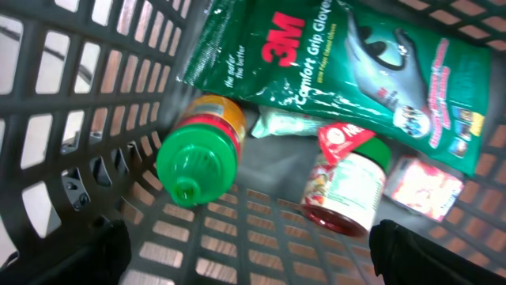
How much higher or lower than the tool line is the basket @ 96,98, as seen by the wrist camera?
3.3 cm up
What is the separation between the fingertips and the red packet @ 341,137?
Roughly 14.7 cm
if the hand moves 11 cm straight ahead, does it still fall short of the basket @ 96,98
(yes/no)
No
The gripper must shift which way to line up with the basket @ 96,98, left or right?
Left
